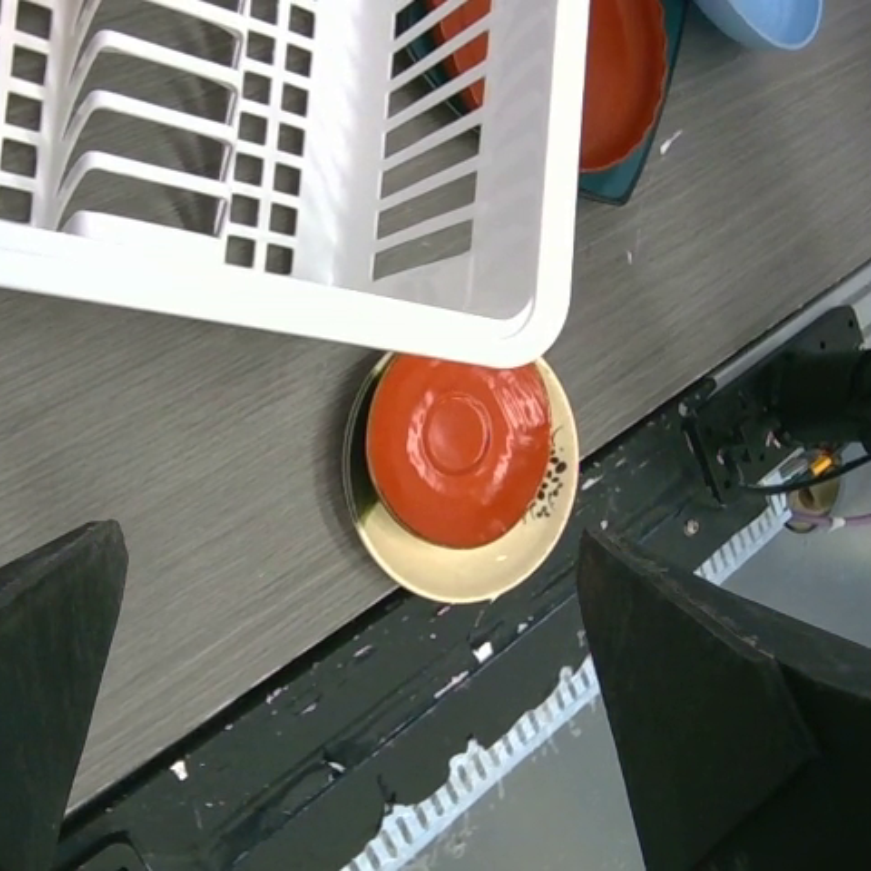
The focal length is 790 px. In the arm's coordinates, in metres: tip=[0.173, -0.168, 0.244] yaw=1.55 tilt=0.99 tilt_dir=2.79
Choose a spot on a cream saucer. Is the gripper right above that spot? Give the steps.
Cream saucer: pixel (454, 576)
Going straight down, the gripper lands at: (119, 497)
Error right in the image ≈ 0.173 m
Error up in the image ≈ -0.043 m
Image right, in the arm's axes = (cos(yaw), sin(yaw)) = (cos(1.55), sin(1.55)) = (0.021, 1.000)
Image up, in the arm's axes = (-sin(yaw), cos(yaw)) = (-1.000, 0.021)
Move = error right × image right + error up × image up = 0.173 × (0.021, 1.000) + (-0.043) × (-1.000, 0.021) = (0.047, 0.172) m
Goal = tip + move = (0.173, -0.168) + (0.047, 0.172) = (0.220, 0.004) m
Distance to move = √(0.047² + 0.172²) = 0.178 m
Lined up (within 0.02 m)? 0.178 ≥ 0.02, so no
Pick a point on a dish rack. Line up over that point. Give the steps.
Dish rack: pixel (251, 191)
Going straight down, the gripper lands at: (119, 497)
Error right in the image ≈ 0.055 m
Error up in the image ≈ 0.145 m
Image right, in the arm's axes = (cos(yaw), sin(yaw)) = (cos(1.55), sin(1.55)) = (0.021, 1.000)
Image up, in the arm's axes = (-sin(yaw), cos(yaw)) = (-1.000, 0.021)
Move = error right × image right + error up × image up = 0.055 × (0.021, 1.000) + 0.145 × (-1.000, 0.021) = (-0.144, 0.058) m
Goal = tip + move = (0.173, -0.168) + (-0.144, 0.058) = (0.029, -0.110) m
Distance to move = √((-0.144)² + 0.058²) = 0.155 m
Lined up already (within 0.02 m)? 0.155 ≥ 0.02, so no
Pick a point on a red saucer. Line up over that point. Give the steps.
Red saucer: pixel (459, 436)
Going straight down, the gripper lands at: (119, 497)
Error right in the image ≈ 0.175 m
Error up in the image ≈ 0.032 m
Image right, in the arm's axes = (cos(yaw), sin(yaw)) = (cos(1.55), sin(1.55)) = (0.021, 1.000)
Image up, in the arm's axes = (-sin(yaw), cos(yaw)) = (-1.000, 0.021)
Move = error right × image right + error up × image up = 0.175 × (0.021, 1.000) + 0.032 × (-1.000, 0.021) = (-0.028, 0.176) m
Goal = tip + move = (0.173, -0.168) + (-0.028, 0.176) = (0.145, 0.008) m
Distance to move = √((-0.028)² + 0.176²) = 0.178 m
Lined up already (within 0.02 m)? 0.178 ≥ 0.02, so no
